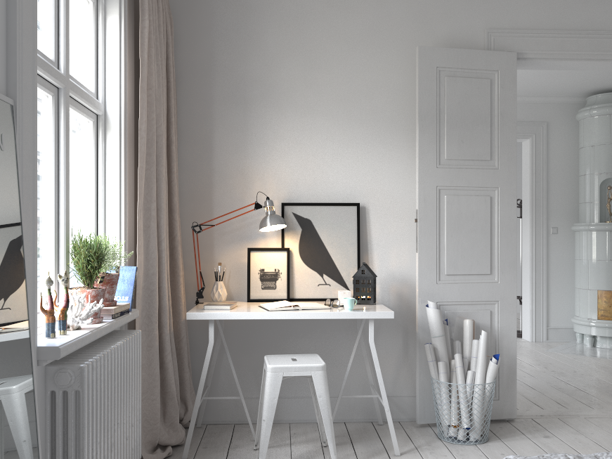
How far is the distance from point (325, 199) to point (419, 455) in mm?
1614

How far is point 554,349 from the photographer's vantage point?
6.55 metres

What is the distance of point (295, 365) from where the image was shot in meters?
3.11

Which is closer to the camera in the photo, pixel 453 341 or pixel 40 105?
pixel 40 105

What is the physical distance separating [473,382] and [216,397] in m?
1.49

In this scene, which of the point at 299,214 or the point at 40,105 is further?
the point at 299,214

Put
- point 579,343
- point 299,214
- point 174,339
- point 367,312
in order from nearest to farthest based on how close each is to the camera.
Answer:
point 367,312 < point 174,339 < point 299,214 < point 579,343

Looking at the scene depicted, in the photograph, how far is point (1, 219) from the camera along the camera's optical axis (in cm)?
164

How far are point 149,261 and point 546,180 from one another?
5343 millimetres

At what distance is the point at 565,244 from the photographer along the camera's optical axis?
7108 mm

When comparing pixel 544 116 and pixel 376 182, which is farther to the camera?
pixel 544 116

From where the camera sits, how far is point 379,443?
11.5 feet

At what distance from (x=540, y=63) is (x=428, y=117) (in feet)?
3.03

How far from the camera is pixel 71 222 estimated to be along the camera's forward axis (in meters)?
2.68

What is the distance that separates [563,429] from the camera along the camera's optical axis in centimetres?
378

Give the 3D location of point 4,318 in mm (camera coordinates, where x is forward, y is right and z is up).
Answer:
(1618, -782, -230)

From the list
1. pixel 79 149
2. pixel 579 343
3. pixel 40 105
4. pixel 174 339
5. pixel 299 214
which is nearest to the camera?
pixel 40 105

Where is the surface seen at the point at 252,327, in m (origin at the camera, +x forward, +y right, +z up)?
(3.93, -0.34, -0.62)

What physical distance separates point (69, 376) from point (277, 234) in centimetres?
204

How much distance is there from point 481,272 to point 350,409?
3.93ft

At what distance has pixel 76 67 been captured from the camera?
277 cm

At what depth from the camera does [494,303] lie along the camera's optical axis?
3918 mm

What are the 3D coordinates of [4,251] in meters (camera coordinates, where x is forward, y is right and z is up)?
(1.65, -0.80, -0.06)
